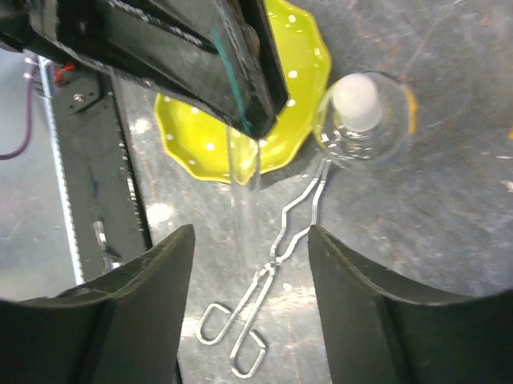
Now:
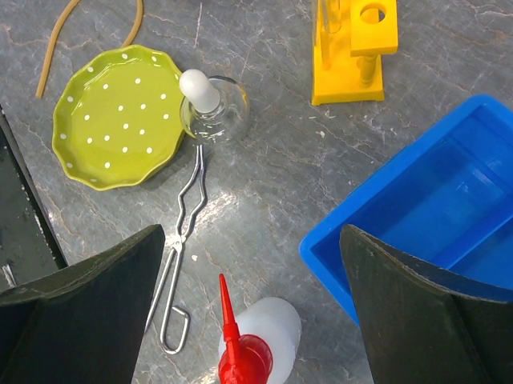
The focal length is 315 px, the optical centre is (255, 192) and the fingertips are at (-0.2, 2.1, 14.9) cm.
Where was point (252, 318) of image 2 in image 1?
out of view
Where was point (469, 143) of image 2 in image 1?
out of view
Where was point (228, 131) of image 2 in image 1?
[375, 157]
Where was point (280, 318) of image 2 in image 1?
out of view
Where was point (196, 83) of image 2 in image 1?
[360, 98]
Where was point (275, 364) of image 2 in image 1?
out of view
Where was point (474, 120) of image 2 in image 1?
out of view
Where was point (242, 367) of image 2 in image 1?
out of view
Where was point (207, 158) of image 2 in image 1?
[331, 172]
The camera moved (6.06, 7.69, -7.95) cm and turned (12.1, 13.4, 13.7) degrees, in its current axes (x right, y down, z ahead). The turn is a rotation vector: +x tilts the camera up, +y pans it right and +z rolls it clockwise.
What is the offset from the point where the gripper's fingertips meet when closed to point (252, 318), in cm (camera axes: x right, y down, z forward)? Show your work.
Match in image 1: out of view, so can't triangulate
Estimated depth ~ 23.9 cm
Right of the camera = (x - centre x) * depth / focal length = (252 - 255) * 23.9 / 315 = -0.2 cm
Down from the camera = (y - centre y) * depth / focal length = (318 - 192) * 23.9 / 315 = 9.6 cm
Offset = (right, down, depth) - fingertips = (-0.2, 9.6, 23.9) - (-0.2, 2.1, 14.9) = (0.0, 7.5, 9.0) cm
Would the fingertips close on that exact spot? no
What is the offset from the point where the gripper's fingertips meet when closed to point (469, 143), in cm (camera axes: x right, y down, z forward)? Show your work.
Match in image 1: out of view, so can't triangulate
Estimated depth ~ 29.6 cm
Right of the camera ~ 20.4 cm
Down from the camera ~ -4.7 cm
Offset = (right, down, depth) - fingertips = (20.4, -4.7, 29.6) - (-0.2, 2.1, 14.9) = (20.6, -6.8, 14.7) cm
Would the fingertips close on that exact spot? no
